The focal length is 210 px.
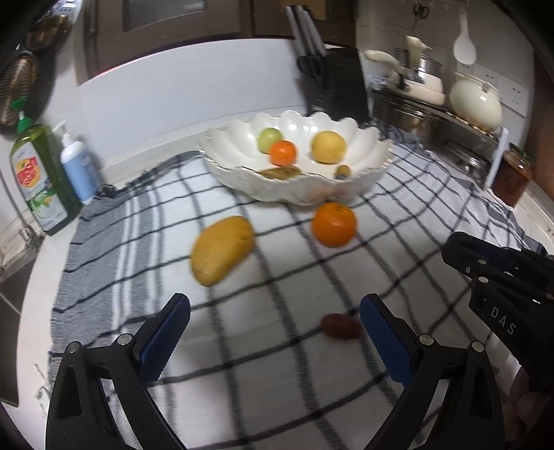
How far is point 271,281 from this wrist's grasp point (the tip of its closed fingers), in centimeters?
5.8

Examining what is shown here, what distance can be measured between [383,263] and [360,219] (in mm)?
68

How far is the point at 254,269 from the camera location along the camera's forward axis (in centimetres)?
19.9

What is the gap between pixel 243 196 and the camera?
285 millimetres

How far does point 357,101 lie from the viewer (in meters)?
0.40

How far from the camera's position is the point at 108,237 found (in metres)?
0.24

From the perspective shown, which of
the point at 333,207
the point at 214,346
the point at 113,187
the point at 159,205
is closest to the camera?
the point at 214,346

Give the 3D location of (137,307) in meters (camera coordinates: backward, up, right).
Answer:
(-0.166, -0.070, -0.132)

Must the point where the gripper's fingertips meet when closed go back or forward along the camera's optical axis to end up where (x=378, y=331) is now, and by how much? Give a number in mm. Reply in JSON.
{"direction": "back", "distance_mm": 48}

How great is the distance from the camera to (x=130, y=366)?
1.92 inches

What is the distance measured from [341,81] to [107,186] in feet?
1.71

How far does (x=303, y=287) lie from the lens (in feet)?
0.60

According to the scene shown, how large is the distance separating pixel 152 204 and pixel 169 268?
144mm

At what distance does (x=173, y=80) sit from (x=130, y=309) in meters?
0.42

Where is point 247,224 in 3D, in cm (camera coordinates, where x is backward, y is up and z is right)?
(-20.2, 1.0, -2.6)

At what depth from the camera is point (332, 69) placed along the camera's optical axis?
1.066 feet

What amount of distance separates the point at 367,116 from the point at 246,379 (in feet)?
1.89

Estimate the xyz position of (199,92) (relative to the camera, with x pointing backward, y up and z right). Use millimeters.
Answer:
(-358, 302, -159)

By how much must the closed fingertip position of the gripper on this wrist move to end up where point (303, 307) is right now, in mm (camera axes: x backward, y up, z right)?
(-38, -25, 24)

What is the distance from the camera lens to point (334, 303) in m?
0.17

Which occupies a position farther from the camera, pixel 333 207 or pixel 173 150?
pixel 173 150

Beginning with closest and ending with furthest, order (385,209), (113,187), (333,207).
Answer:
(333,207), (385,209), (113,187)

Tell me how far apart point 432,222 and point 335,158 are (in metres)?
0.18

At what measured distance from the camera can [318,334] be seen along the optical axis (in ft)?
0.50

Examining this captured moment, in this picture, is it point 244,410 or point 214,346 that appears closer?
point 244,410

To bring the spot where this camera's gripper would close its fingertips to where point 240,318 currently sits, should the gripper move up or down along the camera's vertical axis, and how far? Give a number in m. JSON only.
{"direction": "down", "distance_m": 0.033}

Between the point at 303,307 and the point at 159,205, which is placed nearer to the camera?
the point at 303,307
